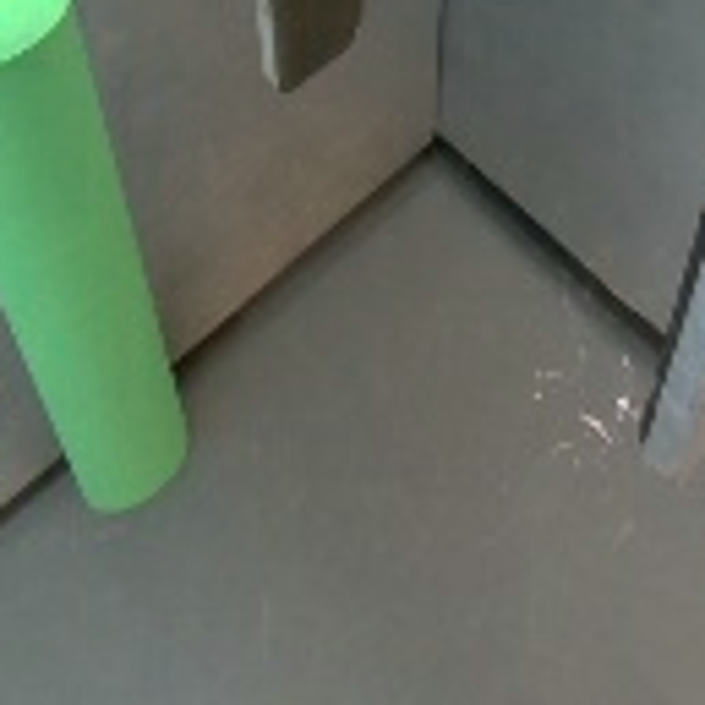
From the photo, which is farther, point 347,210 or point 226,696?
point 347,210

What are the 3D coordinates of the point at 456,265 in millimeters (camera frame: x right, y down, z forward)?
(47, -29, 383)

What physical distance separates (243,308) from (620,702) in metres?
0.196

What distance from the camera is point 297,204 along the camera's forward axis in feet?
1.242

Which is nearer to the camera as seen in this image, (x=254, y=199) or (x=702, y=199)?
(x=702, y=199)

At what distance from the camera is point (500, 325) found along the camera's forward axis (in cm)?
36.4

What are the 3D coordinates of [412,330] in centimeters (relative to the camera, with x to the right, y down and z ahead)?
(2.6, -0.7, 36.6)

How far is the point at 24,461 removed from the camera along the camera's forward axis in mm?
330

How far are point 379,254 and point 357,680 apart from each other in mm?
152

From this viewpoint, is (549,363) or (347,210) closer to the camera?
(549,363)

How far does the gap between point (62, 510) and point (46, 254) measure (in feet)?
0.344

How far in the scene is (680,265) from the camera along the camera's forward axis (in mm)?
341

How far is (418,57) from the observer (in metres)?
0.404

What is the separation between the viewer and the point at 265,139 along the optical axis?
0.371m

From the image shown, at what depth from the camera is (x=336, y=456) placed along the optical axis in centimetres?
33.7

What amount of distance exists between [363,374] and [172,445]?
0.080 metres

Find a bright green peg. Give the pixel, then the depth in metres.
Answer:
(40,254), 0.254 metres

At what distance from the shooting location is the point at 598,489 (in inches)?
12.71
